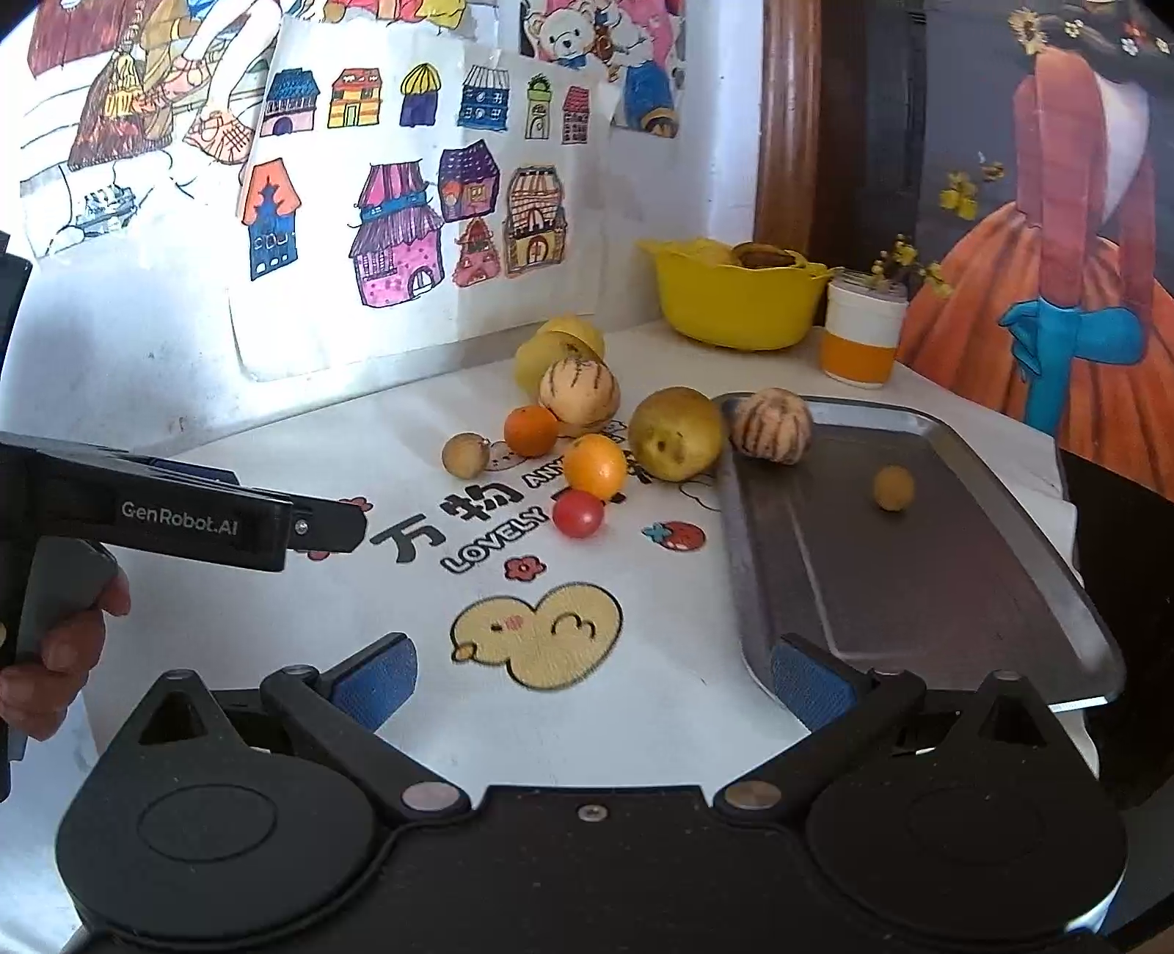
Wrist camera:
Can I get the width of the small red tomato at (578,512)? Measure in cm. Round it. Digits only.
2
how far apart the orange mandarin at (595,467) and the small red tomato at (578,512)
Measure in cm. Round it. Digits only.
3
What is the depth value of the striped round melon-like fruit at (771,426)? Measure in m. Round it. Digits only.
0.31
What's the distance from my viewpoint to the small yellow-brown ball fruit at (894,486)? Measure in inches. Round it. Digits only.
11
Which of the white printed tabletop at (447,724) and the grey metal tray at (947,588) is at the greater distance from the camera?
grey metal tray
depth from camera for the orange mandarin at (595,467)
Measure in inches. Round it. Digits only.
11
